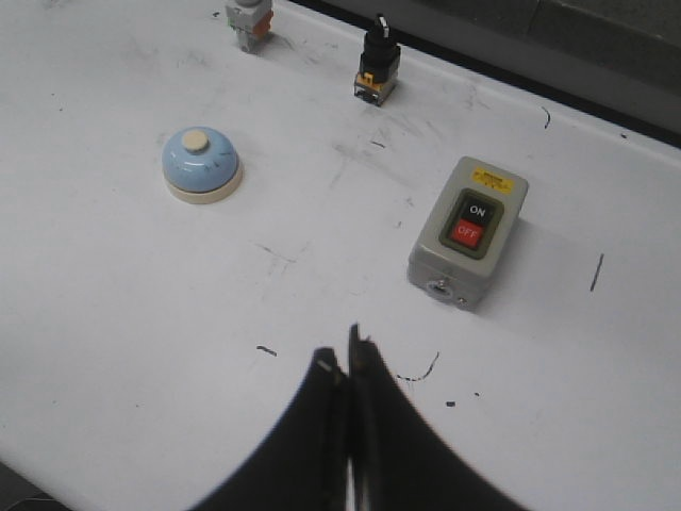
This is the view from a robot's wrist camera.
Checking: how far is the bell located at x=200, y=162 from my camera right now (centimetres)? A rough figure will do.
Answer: roughly 40 centimetres
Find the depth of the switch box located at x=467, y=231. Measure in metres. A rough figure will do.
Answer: roughly 0.36 metres
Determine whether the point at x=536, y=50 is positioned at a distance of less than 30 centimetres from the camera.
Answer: no
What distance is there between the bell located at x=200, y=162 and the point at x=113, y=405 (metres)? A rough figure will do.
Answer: roughly 0.18 metres
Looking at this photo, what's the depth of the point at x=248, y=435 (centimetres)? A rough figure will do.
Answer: roughly 34 centimetres
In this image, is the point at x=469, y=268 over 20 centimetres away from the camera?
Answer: yes
